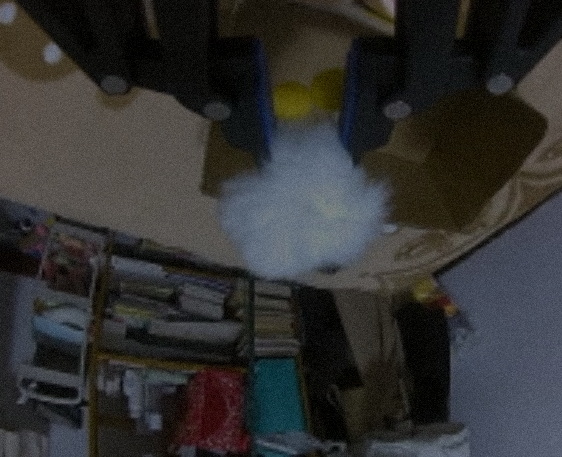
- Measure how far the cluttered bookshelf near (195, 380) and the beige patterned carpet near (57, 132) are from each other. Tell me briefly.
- Approximately 85.4 cm.
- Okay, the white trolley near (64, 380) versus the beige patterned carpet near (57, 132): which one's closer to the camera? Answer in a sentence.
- The beige patterned carpet is closest.
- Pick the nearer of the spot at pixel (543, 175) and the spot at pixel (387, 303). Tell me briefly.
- The spot at pixel (543, 175).
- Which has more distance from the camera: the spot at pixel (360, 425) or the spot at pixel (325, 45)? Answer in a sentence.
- I think the spot at pixel (360, 425).
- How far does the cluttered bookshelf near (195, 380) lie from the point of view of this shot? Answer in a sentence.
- That's 93.9 cm.
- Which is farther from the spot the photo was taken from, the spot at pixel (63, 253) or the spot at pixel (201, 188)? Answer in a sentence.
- The spot at pixel (63, 253) is further.
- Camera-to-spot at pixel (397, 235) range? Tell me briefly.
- Roughly 50.0 cm from the viewpoint.
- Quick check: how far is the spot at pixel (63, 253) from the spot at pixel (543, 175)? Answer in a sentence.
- My estimate is 125.9 cm.
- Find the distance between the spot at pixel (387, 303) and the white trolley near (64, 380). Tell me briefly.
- Straight line: 110.8 cm.
